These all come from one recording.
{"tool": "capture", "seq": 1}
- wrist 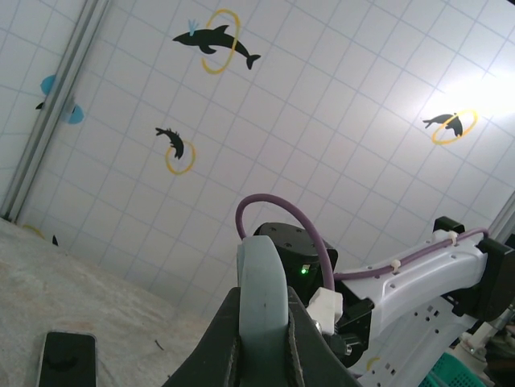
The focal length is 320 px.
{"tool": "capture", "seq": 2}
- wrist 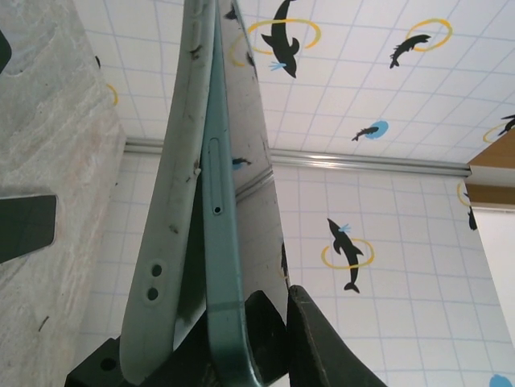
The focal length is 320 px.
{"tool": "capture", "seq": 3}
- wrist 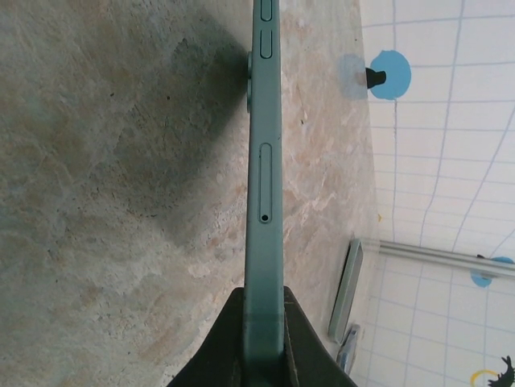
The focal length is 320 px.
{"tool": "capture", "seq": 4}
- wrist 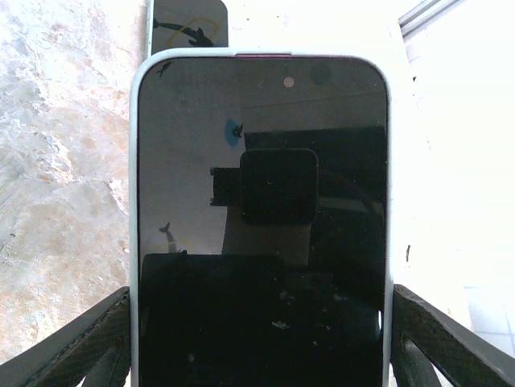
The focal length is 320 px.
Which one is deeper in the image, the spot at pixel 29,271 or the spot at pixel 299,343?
the spot at pixel 29,271
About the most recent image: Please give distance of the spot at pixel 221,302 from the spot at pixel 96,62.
0.212 m
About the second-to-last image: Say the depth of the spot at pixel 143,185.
0.112 m
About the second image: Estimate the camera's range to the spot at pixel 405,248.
0.800 m
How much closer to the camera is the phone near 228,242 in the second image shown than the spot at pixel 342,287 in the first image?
0.264 m
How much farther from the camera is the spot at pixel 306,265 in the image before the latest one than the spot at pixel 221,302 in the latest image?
0.210 m
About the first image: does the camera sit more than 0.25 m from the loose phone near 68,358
yes
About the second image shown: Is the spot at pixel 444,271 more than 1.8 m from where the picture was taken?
no
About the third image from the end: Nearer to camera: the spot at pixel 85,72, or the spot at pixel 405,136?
the spot at pixel 85,72
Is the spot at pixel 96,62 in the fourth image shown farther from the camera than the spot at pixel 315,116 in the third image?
no
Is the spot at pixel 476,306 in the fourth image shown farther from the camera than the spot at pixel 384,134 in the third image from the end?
no
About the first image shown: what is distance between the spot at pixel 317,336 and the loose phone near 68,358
0.513 m
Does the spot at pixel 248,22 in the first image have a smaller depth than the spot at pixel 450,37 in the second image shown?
no
